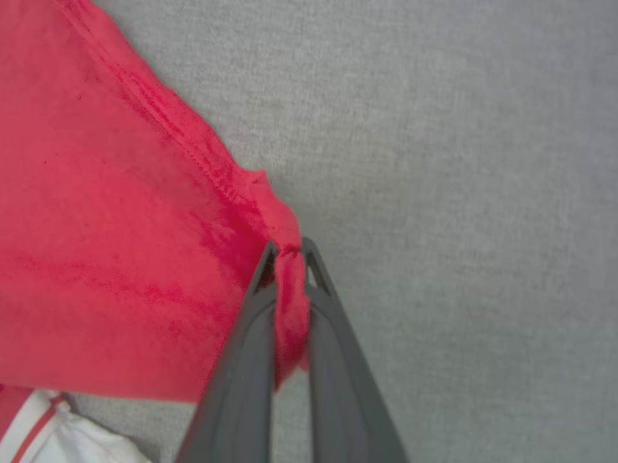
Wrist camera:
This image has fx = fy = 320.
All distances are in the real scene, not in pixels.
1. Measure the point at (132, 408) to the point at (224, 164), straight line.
around 12.0 centimetres
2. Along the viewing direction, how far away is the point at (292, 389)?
around 13.9 centimetres
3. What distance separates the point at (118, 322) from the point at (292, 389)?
around 8.4 centimetres
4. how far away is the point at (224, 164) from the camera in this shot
around 13.9 centimetres
